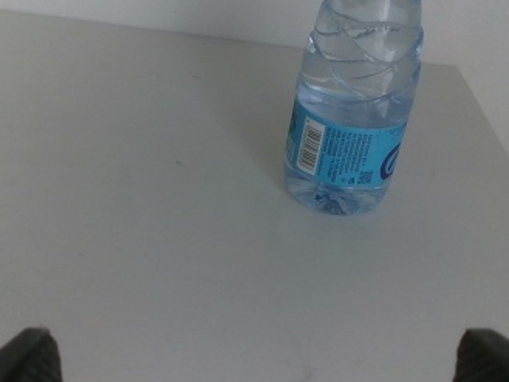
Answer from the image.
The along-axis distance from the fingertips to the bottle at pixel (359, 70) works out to 26.5 cm.
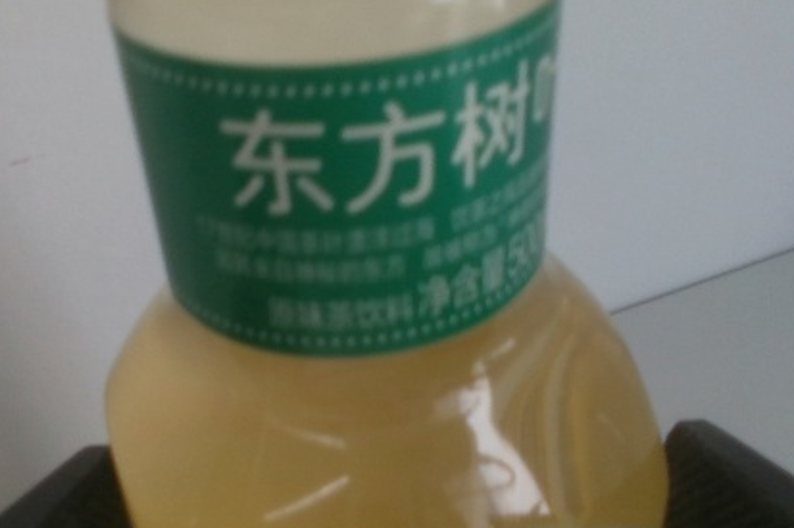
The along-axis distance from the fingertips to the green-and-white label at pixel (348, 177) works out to 15.1 cm.
